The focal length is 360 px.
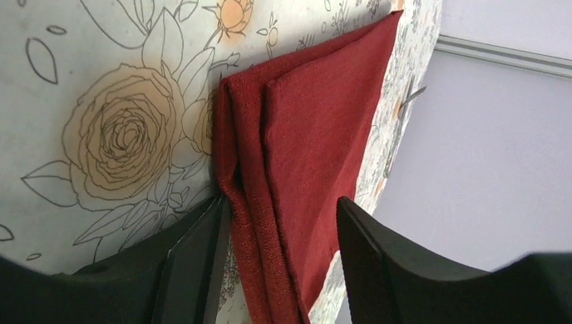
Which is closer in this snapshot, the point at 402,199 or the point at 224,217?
the point at 224,217

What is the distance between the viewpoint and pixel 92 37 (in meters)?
0.08

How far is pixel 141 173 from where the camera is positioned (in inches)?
4.15

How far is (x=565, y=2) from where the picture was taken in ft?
1.80

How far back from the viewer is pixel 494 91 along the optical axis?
0.77 m

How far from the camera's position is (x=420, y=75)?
676 millimetres

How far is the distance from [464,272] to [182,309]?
64mm

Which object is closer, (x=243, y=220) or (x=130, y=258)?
(x=130, y=258)

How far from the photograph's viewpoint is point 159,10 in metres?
0.09

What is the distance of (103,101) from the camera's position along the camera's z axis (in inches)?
3.37

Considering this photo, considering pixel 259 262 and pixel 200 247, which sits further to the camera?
pixel 259 262

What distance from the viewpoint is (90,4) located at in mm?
75

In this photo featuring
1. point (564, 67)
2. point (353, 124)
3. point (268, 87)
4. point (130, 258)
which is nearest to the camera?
point (130, 258)

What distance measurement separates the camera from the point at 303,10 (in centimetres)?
16.4

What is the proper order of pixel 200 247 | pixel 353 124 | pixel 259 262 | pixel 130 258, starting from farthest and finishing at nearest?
pixel 353 124 > pixel 259 262 > pixel 200 247 > pixel 130 258

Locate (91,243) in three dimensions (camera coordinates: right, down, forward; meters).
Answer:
(-0.053, 0.022, 0.097)

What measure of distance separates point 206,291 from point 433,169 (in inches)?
30.31

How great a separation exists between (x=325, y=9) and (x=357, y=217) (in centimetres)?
12.2

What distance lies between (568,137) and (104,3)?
2.894 ft

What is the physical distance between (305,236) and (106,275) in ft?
0.65

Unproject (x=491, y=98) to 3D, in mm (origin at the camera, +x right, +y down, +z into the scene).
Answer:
(447, -137, 771)

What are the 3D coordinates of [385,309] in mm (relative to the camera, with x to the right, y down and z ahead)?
(21, 31, 76)
